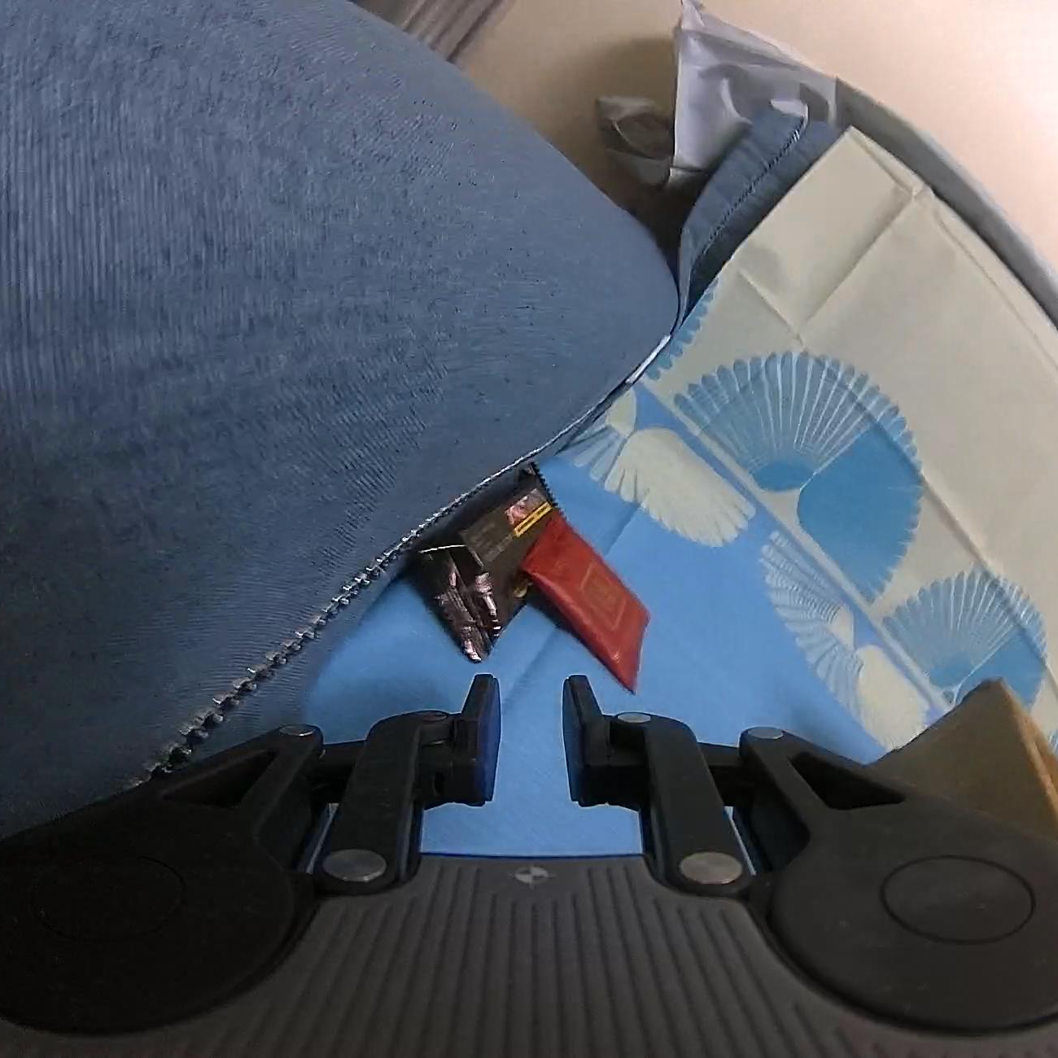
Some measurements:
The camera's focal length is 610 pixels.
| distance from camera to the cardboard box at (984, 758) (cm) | 23.7 |
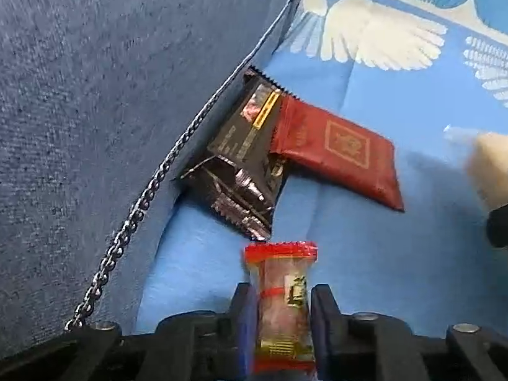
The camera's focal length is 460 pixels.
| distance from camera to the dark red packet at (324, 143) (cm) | 25.8 |
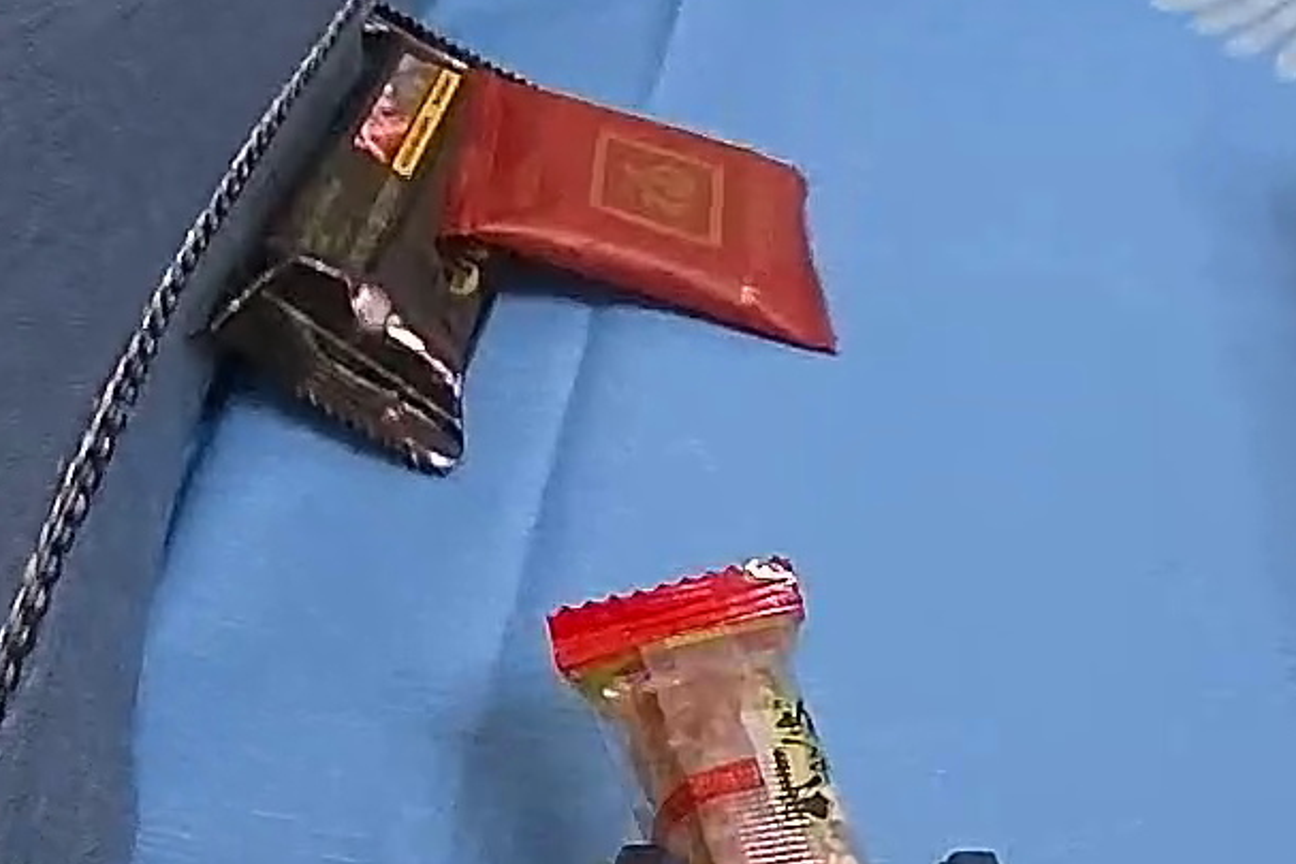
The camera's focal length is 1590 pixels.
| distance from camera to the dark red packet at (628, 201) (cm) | 31.7 |
